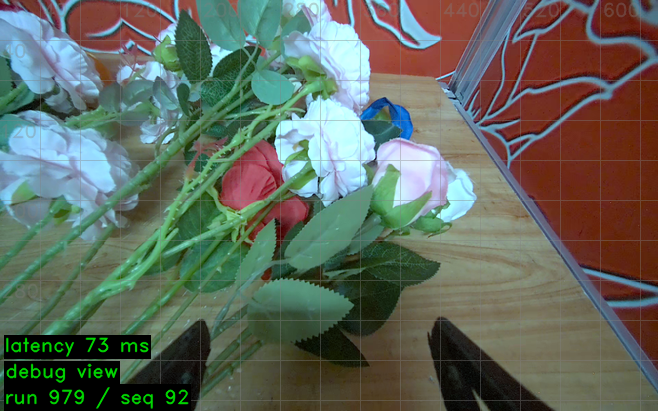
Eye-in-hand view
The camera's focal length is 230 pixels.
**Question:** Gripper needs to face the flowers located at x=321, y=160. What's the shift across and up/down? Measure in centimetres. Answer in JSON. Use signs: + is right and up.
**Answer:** {"right_cm": 0.2, "up_cm": 4.3}

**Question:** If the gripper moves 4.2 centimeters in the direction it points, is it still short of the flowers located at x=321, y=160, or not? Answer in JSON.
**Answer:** {"answer": true}

